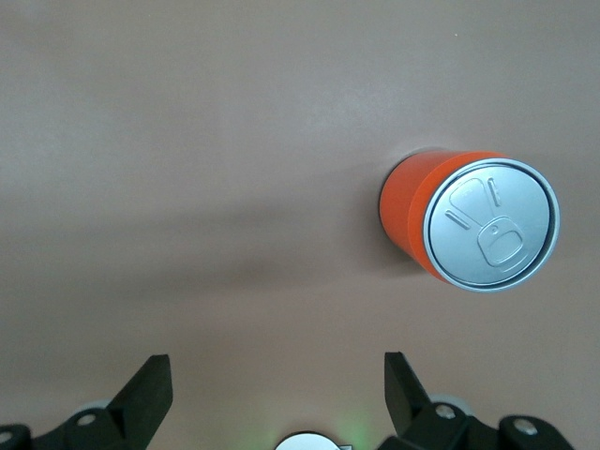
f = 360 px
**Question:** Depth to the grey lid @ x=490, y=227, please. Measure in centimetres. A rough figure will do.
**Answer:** The depth is 44 centimetres.

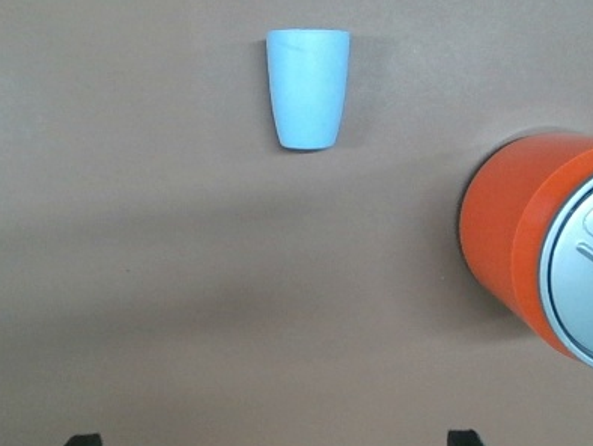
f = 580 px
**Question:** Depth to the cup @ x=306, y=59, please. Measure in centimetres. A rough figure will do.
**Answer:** The depth is 51 centimetres.

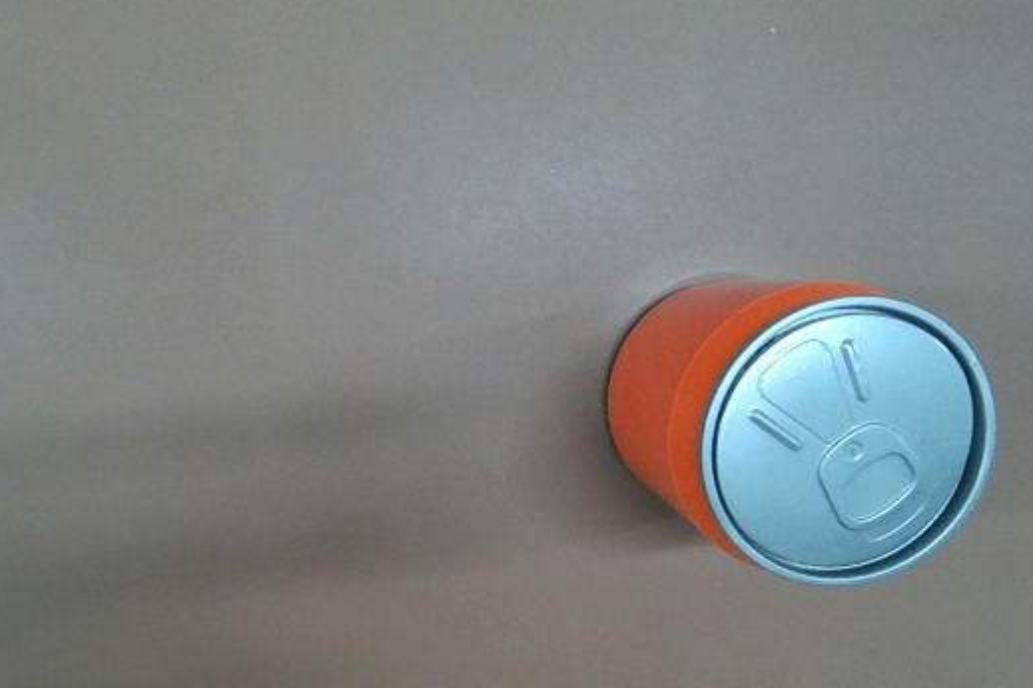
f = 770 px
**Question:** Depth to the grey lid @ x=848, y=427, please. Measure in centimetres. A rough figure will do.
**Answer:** The depth is 43 centimetres.

